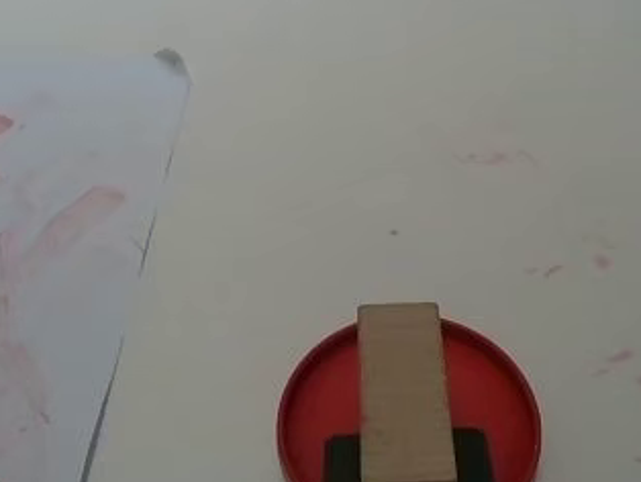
| the stamp at (x=405, y=417)–the surface at (x=143, y=378) distance | 9.4 centimeters |
| the surface at (x=215, y=317)–the surface at (x=629, y=387) distance | 12.1 centimeters |
| the surface at (x=439, y=425)–the surface at (x=505, y=105) distance | 16.5 centimeters |
